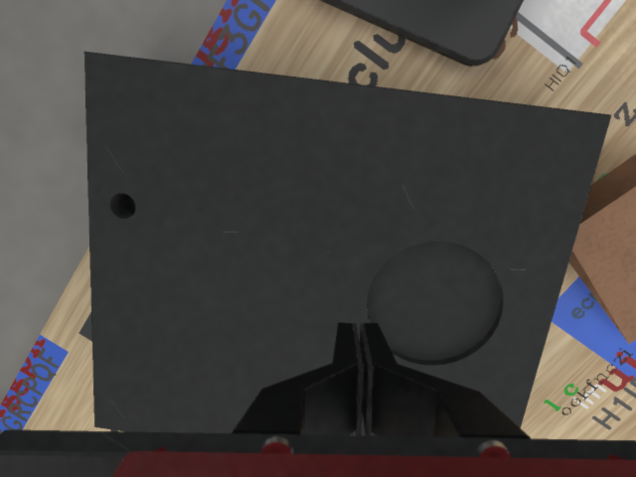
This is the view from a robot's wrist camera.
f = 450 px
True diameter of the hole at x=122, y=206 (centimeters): 1.0
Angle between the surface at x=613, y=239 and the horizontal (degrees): 17
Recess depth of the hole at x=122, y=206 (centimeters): 1.5
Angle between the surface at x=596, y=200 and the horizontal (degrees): 90
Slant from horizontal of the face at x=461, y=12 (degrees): 0
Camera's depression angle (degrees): 74
